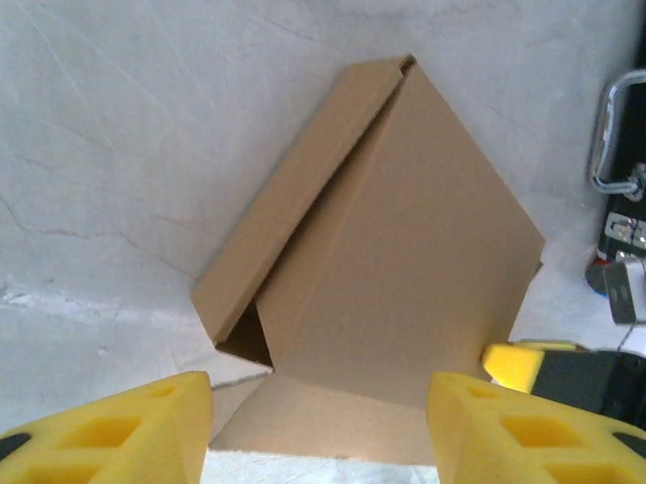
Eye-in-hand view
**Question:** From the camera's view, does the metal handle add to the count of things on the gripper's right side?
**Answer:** yes

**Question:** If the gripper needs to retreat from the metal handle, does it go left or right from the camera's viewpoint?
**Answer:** left

